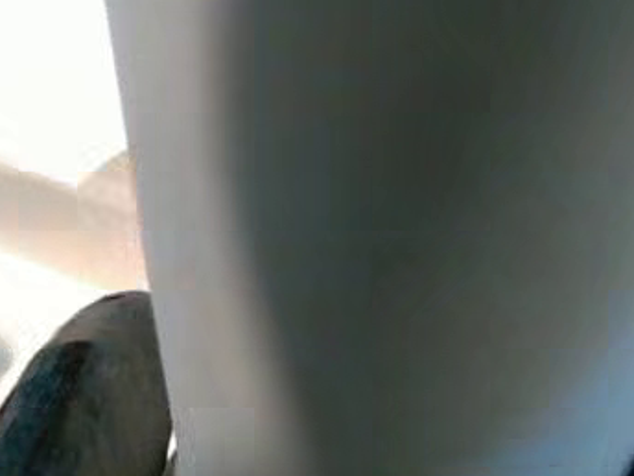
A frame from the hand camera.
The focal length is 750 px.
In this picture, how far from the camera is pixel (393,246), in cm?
~5.5 centimetres.
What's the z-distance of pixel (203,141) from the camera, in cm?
~5.5 centimetres.
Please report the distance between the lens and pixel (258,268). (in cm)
~5.8 centimetres.
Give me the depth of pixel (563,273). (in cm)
~5.7 centimetres.
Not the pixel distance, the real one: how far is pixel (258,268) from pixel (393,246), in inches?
~0.4 inches.
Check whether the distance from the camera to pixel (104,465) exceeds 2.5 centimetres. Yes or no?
Yes.
